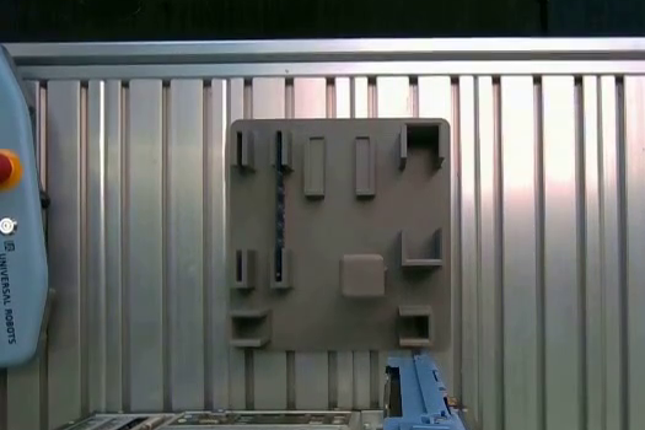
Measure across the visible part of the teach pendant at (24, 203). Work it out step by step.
Physical size ≈ 23.7 cm
Opposite edges: (24, 96), (24, 363)
Apparent size = 363 - 96 = 267 px
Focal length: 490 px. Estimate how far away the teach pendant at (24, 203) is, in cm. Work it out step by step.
Distance from the camera = focal length · physical size / apparent size = 490 · 23.7 / 267 = 43.5 cm
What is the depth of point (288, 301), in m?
0.453
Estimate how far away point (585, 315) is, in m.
0.461
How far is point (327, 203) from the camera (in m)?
0.451
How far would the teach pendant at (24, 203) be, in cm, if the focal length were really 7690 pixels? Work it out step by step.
Distance from the camera = focal length · physical size / apparent size = 7690 · 23.7 / 267 = 682.6 cm
